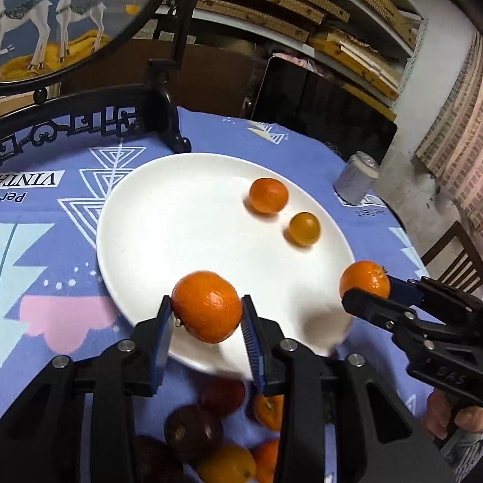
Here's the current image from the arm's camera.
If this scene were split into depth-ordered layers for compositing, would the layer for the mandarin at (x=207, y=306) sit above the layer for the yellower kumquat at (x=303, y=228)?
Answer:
yes
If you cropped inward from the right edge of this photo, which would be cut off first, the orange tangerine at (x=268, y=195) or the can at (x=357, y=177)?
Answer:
the can
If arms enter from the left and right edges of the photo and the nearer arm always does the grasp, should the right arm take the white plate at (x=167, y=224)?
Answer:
no
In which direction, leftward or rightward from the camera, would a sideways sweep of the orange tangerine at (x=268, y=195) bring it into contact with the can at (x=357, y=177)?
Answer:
rightward
